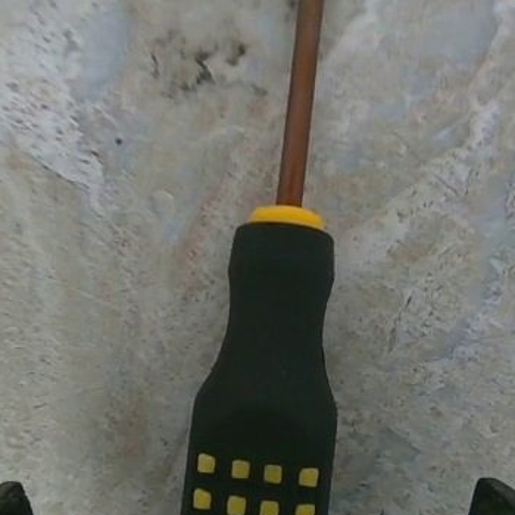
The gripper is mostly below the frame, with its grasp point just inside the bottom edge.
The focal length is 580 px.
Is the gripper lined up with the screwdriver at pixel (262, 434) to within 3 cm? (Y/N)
Y
